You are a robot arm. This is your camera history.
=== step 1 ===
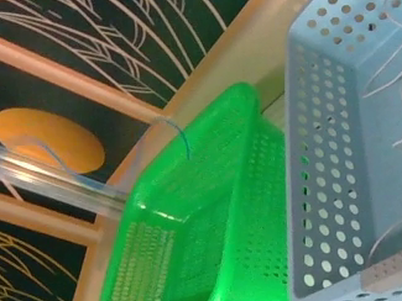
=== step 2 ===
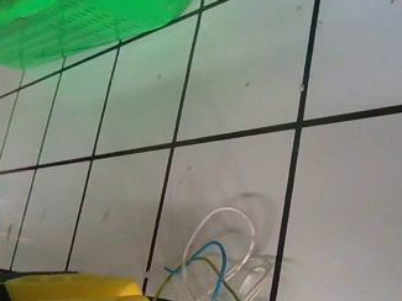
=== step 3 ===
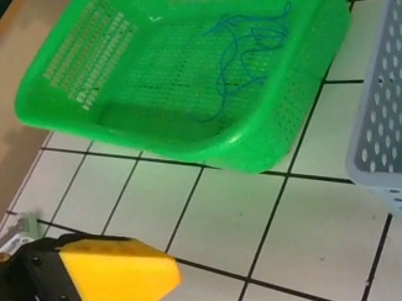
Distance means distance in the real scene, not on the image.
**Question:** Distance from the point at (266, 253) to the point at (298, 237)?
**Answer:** 3.1 cm.

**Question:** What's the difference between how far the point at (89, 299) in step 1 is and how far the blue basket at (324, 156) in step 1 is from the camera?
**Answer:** 42.5 cm.

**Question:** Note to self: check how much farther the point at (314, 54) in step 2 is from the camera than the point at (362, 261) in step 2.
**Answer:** 6.1 cm.

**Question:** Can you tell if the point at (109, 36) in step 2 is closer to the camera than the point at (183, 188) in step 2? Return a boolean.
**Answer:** False

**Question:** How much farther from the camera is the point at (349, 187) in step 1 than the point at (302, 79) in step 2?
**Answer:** 13.2 cm.

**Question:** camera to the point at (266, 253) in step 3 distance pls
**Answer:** 39.9 cm.

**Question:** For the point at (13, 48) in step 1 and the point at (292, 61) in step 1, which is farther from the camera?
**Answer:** The point at (13, 48) in step 1.

